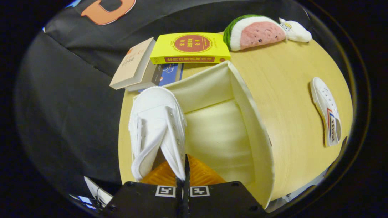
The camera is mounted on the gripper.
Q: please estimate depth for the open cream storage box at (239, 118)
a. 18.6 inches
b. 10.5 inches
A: b. 10.5 inches
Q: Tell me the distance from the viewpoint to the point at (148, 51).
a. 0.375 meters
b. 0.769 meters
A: a. 0.375 meters
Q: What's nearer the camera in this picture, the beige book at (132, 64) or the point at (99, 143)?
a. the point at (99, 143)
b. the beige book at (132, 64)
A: b. the beige book at (132, 64)
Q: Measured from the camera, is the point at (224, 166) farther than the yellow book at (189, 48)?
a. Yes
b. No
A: b. No
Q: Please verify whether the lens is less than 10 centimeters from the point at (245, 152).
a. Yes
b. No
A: b. No
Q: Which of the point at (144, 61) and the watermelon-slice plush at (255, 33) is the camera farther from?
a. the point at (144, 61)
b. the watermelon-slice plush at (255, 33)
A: a. the point at (144, 61)
